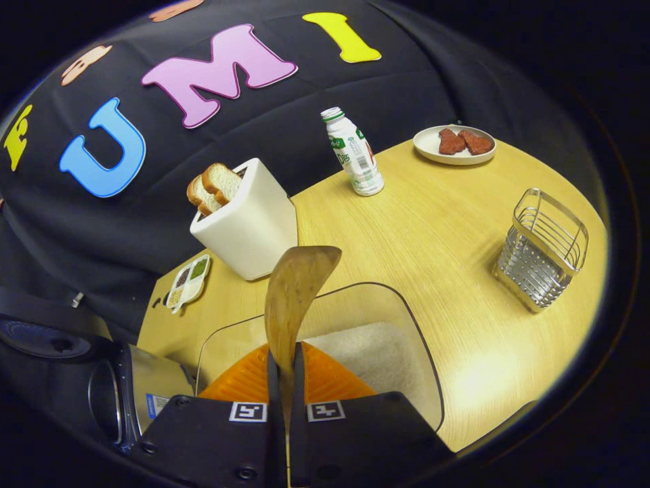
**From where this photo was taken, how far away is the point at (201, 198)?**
about 30.3 cm

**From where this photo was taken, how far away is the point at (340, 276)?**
about 31.9 cm

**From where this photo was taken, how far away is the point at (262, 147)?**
about 52.8 cm

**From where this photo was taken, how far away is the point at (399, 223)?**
about 33.9 cm

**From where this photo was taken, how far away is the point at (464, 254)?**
about 24.8 cm

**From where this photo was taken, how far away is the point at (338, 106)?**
about 51.1 cm

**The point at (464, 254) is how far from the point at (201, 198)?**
about 39.9 cm

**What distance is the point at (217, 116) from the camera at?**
about 43.2 cm

